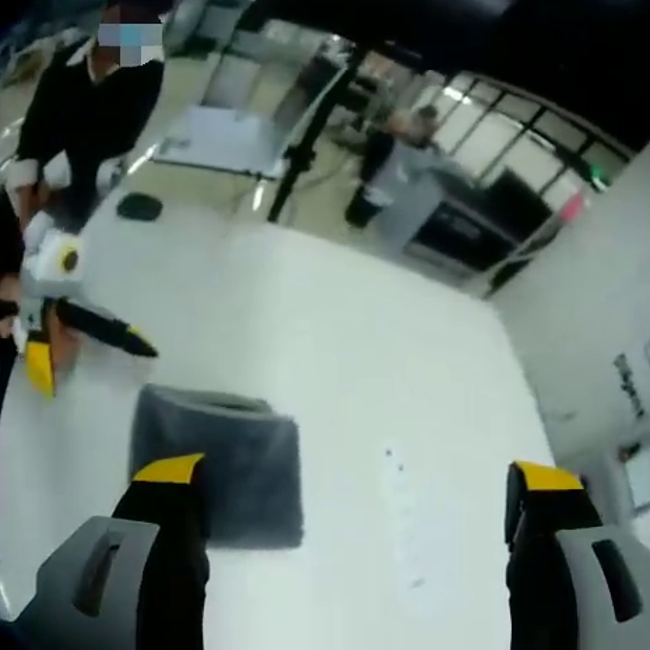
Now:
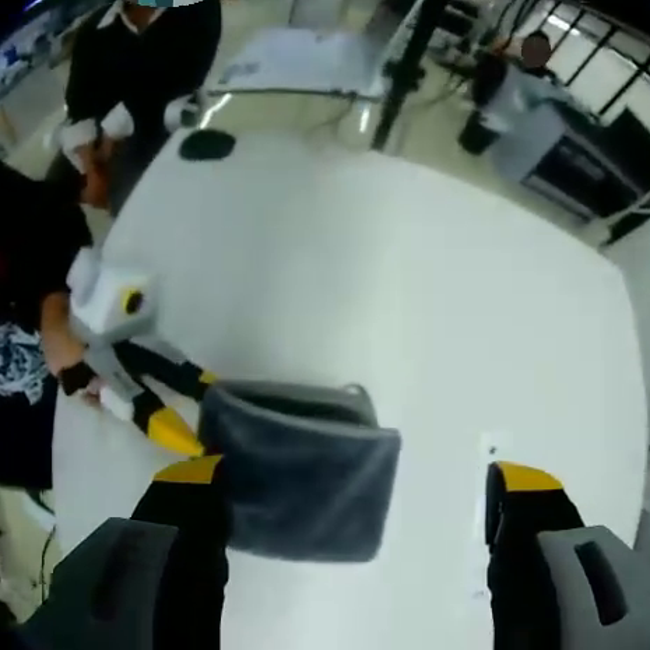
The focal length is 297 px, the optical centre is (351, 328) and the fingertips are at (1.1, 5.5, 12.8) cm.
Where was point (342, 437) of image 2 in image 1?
[257, 427]
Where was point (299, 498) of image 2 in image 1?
[225, 486]
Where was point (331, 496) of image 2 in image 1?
[254, 485]
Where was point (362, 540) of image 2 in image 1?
[288, 528]
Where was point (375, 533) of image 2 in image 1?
[298, 521]
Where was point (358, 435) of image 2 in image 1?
[270, 425]
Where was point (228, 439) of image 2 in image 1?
[161, 429]
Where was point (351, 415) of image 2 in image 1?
[261, 411]
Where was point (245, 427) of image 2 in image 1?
[175, 417]
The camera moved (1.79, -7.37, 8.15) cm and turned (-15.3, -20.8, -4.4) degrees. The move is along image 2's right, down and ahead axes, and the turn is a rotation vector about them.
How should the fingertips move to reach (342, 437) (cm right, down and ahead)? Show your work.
In image 1: (257, 427)
Lens distortion: small
Corrected for the turn = (257, 427) rotated by (15.3, 20.8, 4.4) degrees = (366, 338)
Parallax in y = 338 - 437 = -99 px
Pixels from centre = 338 - 328 = 10 px
Depth = (focal length × move down - pixels from centre × move ahead) / parallax = (297 × (-7.37) - 10 × 8.15) / (-99) = (-2188.89 - 81.5) / (-99) = -2270.39 / (-99) = 22.9 cm
Right of the camera ≈ -0.8 cm
Down from the camera ≈ 8.9 cm
From the fingertips = (right, down, depth) - fingertips = (-0.8, 8.9, 22.9) - (1.1, 5.5, 12.8) = (-1.9, 3.4, 10.1) cm
Would closing now pinch that exact spot? no
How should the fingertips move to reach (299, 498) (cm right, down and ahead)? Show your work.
In image 1: (225, 486)
Lens distortion: large, but it has little effect on this depth
Corrected for the turn = (225, 486) rotated by (15.3, 20.8, 4.4) degrees = (339, 382)
Parallax in y = 382 - 498 = -116 px
Pixels from centre = 382 - 328 = 54 px
Depth = (focal length × move down - pixels from centre × move ahead) / parallax = (297 × (-7.37) - 54 × 8.15) / (-116) = (-2188.89 - 440.1) / (-116) = -2628.99 / (-116) = 22.7 cm
Right of the camera ≈ -4.6 cm
Down from the camera ≈ 15.0 cm
From the fingertips = (right, down, depth) - fingertips = (-4.6, 15.0, 22.7) - (1.1, 5.5, 12.8) = (-5.7, 9.5, 9.9) cm
Would closing now pinch that exact spot? no
